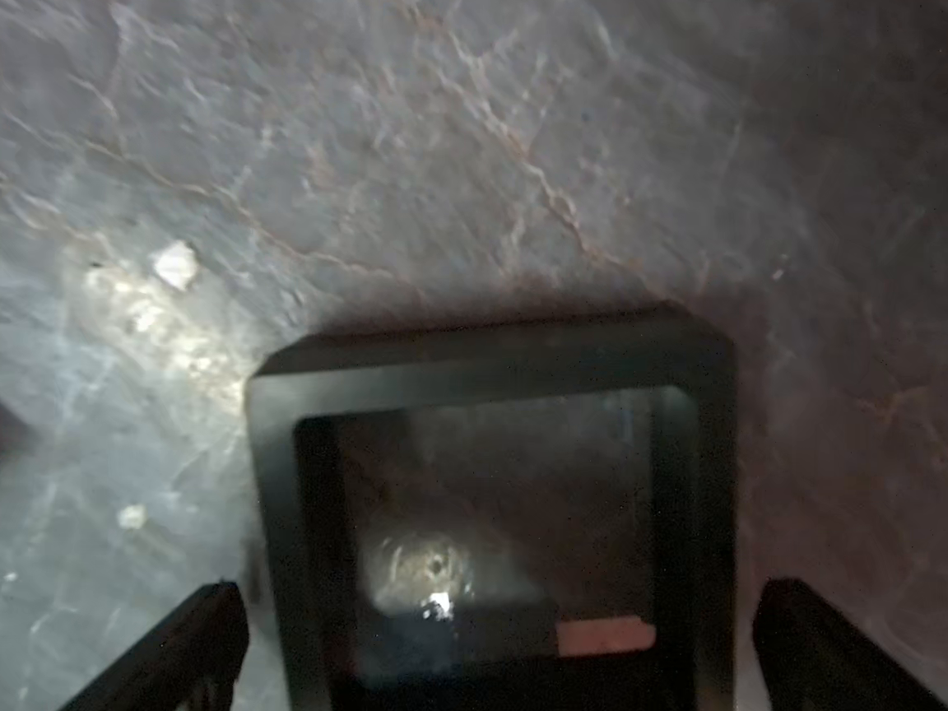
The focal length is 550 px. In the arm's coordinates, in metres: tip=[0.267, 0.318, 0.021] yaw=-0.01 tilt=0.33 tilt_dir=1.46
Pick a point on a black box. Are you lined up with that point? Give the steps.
Black box: pixel (499, 544)
Spot straight below the gripper: (493, 582)
Gap right in the picture ≈ 0.002 m
Gap up in the picture ≈ 0.007 m
Picture right, in the arm's axes = (cos(yaw), sin(yaw)) = (cos(-0.01), sin(-0.01)) = (1.000, -0.010)
Picture up, in the arm's axes = (-sin(yaw), cos(yaw)) = (0.010, 1.000)
Move = gap right × picture right + gap up × picture up = 0.002 × (1.000, -0.010) + 0.007 × (0.010, 1.000) = (0.002, 0.007) m
New position = tip + move = (0.267, 0.318) + (0.002, 0.007) = (0.269, 0.325) m
Length of the move = √(0.002² + 0.007²) = 0.007 m
Lined up (within 0.02 m)? 0.007 < 0.02, so yes
